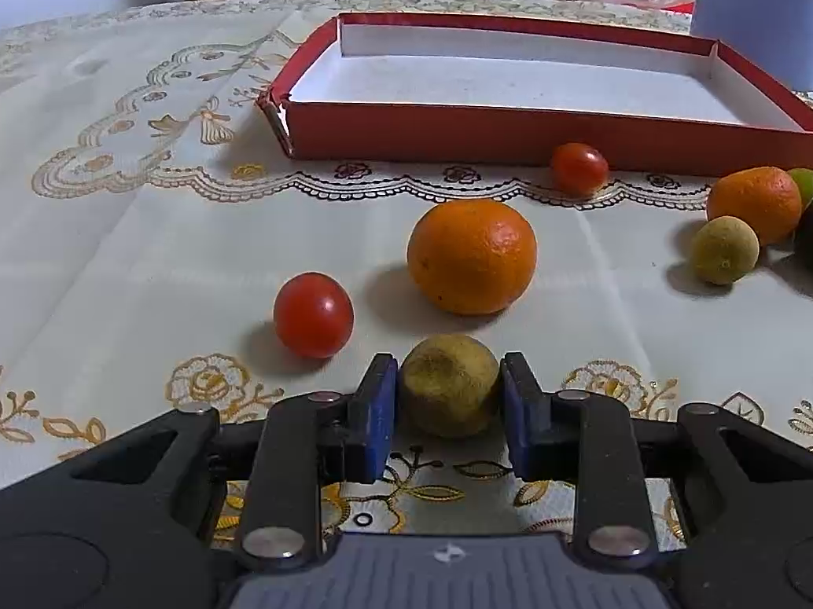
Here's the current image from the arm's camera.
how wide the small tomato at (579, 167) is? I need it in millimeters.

29 mm.

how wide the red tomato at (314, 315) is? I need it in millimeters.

25 mm.

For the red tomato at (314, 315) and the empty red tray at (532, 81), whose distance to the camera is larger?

The empty red tray.

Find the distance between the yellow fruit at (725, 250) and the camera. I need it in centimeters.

21.2 cm.

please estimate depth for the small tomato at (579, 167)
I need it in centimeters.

26.8 cm.

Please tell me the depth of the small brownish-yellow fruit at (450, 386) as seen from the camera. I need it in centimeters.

13.7 cm.

